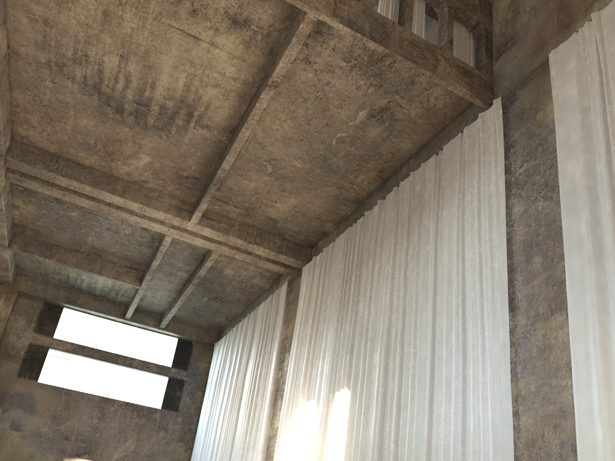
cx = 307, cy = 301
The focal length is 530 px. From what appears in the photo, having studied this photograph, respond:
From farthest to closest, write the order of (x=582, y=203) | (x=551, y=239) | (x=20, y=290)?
(x=20, y=290) → (x=551, y=239) → (x=582, y=203)

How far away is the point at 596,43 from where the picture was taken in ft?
23.5

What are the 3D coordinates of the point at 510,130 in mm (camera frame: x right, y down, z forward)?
(3316, -2796, 8610)

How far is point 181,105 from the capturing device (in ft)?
36.0

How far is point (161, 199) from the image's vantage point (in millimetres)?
13943

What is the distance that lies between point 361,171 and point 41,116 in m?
7.33

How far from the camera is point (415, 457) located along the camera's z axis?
8.03 m

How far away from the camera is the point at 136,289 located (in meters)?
20.1

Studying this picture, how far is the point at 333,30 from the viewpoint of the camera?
351 inches

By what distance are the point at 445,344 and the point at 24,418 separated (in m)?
17.0

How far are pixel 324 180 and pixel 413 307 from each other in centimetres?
463

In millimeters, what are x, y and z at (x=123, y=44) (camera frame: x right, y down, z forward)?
(-3395, -4755, 9733)

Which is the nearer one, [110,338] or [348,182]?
[348,182]

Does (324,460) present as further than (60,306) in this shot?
No

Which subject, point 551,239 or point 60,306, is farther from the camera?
point 60,306

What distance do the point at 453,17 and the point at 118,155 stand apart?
8.04 meters

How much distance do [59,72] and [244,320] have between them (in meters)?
10.7

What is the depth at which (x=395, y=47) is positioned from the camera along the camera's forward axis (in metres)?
8.55

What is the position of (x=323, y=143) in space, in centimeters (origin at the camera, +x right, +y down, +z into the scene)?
(35, -343, 1145)

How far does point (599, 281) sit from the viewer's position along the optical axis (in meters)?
6.03

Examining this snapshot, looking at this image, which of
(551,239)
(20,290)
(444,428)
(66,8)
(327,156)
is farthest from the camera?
(20,290)

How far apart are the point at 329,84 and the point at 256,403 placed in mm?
9252

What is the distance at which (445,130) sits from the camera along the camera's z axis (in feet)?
34.5
